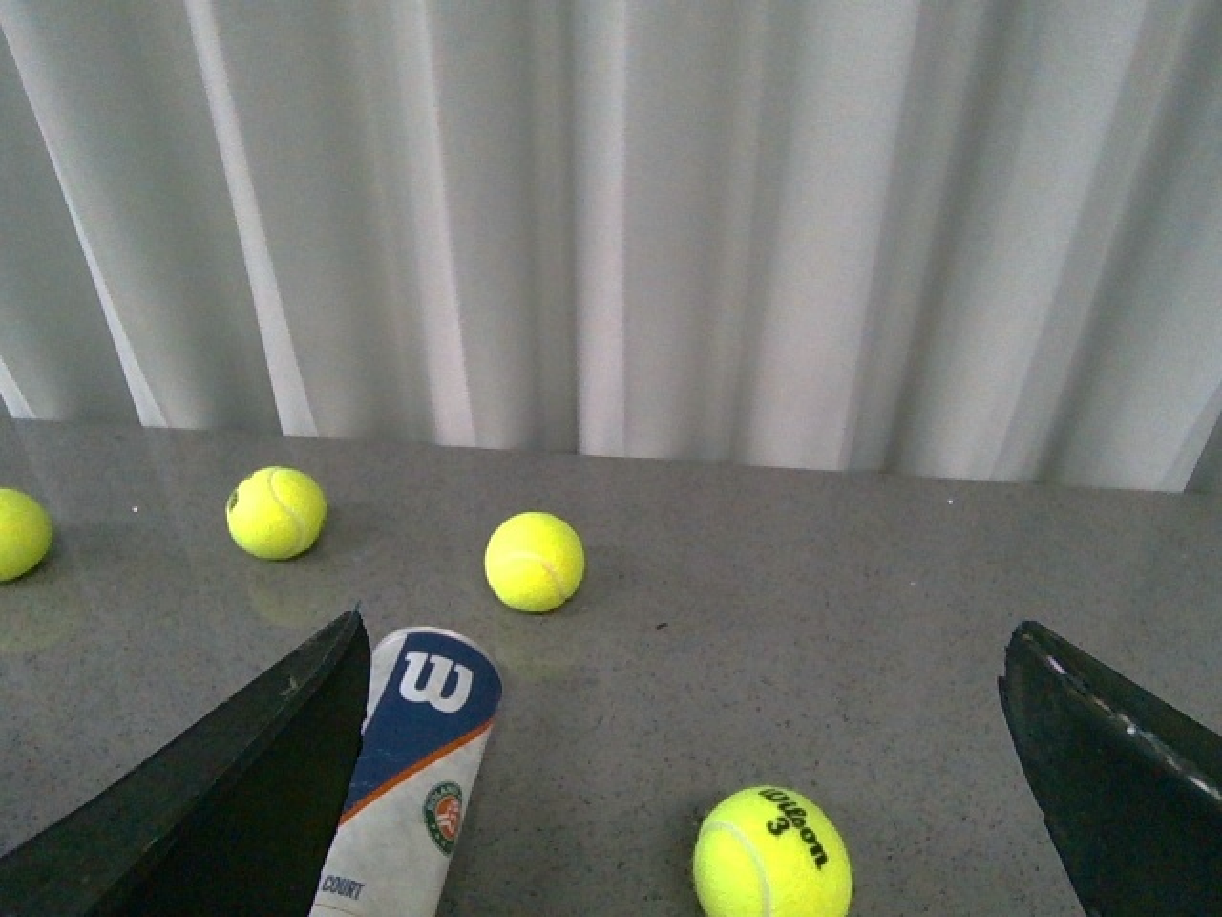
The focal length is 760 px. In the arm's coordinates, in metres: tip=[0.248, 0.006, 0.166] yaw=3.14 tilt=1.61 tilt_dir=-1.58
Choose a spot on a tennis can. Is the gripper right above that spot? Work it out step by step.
Tennis can: pixel (424, 755)
Where the gripper would land: below the picture
Gap right in the picture ≈ -0.098 m
Gap up in the picture ≈ 0.169 m
Picture right, in the arm's axes = (cos(yaw), sin(yaw)) = (cos(3.14), sin(3.14)) = (-1.000, 0.002)
Picture up, in the arm's axes = (-sin(yaw), cos(yaw)) = (-0.002, -1.000)
Move = gap right × picture right + gap up × picture up = -0.098 × (-1.000, 0.002) + 0.169 × (-0.002, -1.000) = (0.098, -0.169) m
Goal = tip + move = (0.248, 0.006) + (0.098, -0.169) = (0.346, -0.163) m
Distance to move = √(0.098² + (-0.169)²) = 0.195 m
Lined up (within 0.02 m)? 0.195 ≥ 0.02, so no
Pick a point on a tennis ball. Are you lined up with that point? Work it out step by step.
Tennis ball: pixel (768, 853)
Where the gripper would land: below the picture
Gap right in the picture ≈ 0.053 m
Gap up in the picture ≈ 0.125 m
Picture right, in the arm's axes = (cos(yaw), sin(yaw)) = (cos(3.14), sin(3.14)) = (-1.000, 0.002)
Picture up, in the arm's axes = (-sin(yaw), cos(yaw)) = (-0.002, -1.000)
Move = gap right × picture right + gap up × picture up = 0.053 × (-1.000, 0.002) + 0.125 × (-0.002, -1.000) = (-0.053, -0.125) m
Goal = tip + move = (0.248, 0.006) + (-0.053, -0.125) = (0.195, -0.119) m
Distance to move = √((-0.053)² + (-0.125)²) = 0.136 m
Lined up (within 0.02 m)? 0.136 ≥ 0.02, so no
